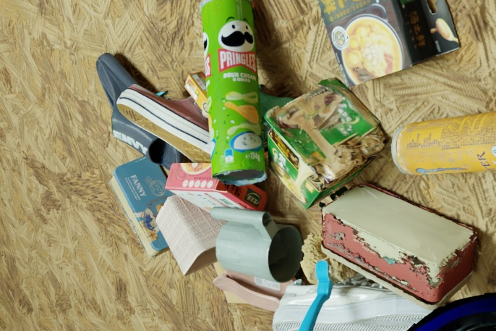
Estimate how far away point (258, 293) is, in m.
0.985
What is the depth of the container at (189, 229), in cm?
108.1
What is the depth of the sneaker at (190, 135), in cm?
98.6
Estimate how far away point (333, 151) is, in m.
0.756
